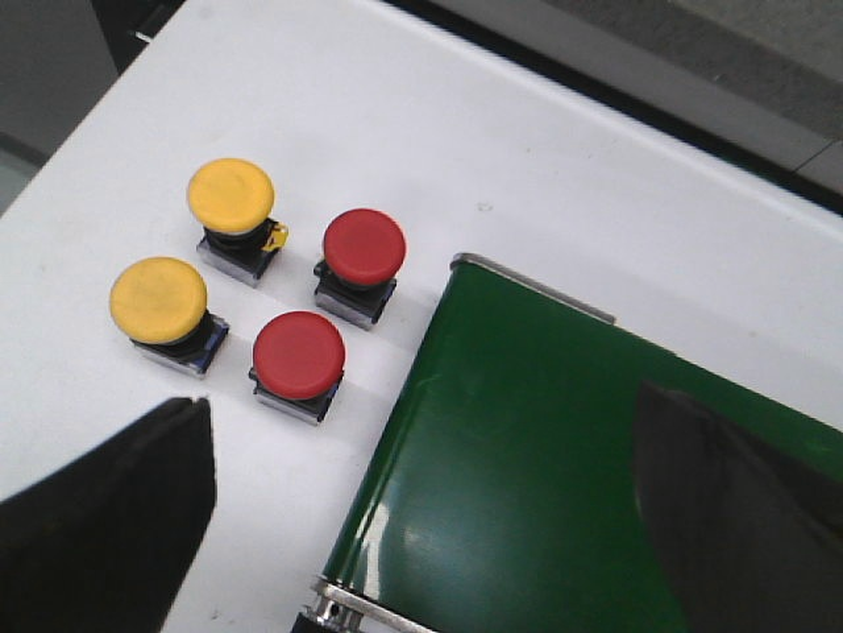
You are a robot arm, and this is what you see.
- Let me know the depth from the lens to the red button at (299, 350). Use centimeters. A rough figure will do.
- 27 cm
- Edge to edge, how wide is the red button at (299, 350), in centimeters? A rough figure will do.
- 4 cm
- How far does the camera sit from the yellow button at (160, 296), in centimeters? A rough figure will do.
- 27 cm
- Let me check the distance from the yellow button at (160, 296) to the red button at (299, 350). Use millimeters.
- 61 mm
